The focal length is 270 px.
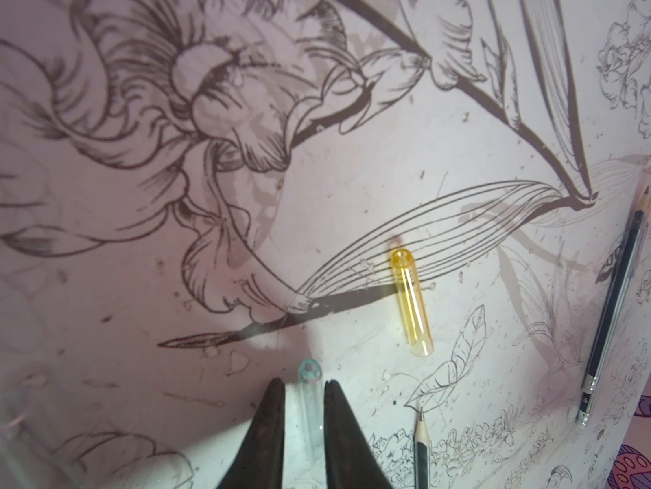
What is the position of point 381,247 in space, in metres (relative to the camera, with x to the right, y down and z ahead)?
(0.021, 0.001, 0.108)

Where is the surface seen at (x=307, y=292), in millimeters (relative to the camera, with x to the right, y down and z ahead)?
(-7, 15, 94)

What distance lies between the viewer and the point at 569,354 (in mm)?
254

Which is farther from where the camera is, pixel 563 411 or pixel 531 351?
pixel 563 411

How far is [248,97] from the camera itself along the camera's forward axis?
0.230 feet

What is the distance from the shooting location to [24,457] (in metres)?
0.061

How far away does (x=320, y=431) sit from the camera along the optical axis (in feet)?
0.369

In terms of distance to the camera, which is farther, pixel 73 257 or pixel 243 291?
pixel 243 291

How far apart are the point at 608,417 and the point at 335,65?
1.794 ft

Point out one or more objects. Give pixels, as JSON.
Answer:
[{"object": "clear cap", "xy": [311, 406]}]

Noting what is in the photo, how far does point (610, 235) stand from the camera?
0.238 m

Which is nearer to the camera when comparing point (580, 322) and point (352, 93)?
point (352, 93)

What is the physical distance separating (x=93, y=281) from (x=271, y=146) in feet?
0.178

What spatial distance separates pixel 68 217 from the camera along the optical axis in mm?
56

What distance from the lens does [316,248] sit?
0.092m

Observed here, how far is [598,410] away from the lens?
35.6 cm

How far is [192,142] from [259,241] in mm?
30

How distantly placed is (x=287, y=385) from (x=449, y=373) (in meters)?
0.101
